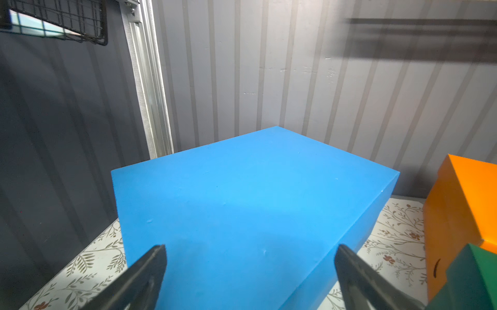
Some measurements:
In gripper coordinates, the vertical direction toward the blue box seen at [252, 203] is down.
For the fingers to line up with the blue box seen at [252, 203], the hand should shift 0.005 meters right.
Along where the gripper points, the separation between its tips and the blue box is 0.084 meters.
